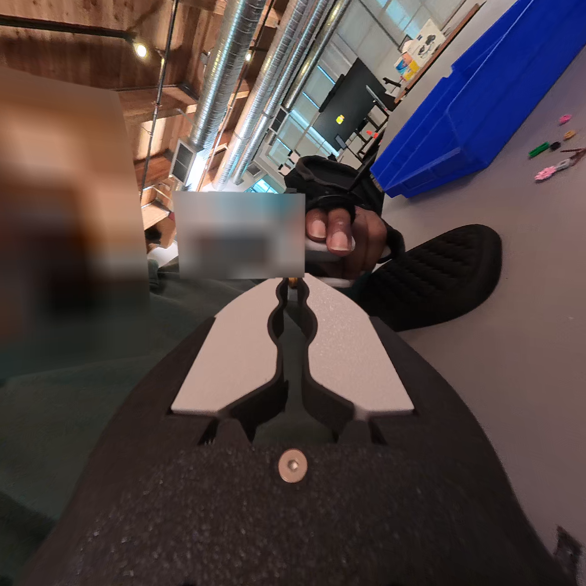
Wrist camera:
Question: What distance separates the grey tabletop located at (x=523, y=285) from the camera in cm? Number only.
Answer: 19.2

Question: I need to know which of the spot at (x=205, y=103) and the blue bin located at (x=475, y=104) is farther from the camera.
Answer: spot at (x=205, y=103)

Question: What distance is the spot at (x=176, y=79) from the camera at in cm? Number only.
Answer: 367.5

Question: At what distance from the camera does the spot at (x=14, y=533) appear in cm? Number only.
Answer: 16.4

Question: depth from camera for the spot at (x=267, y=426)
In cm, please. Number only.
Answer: 21.4

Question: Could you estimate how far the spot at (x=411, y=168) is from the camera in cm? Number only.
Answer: 51.9

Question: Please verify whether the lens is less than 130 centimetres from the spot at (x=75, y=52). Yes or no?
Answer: No.

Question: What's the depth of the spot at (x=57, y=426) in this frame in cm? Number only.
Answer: 20.2

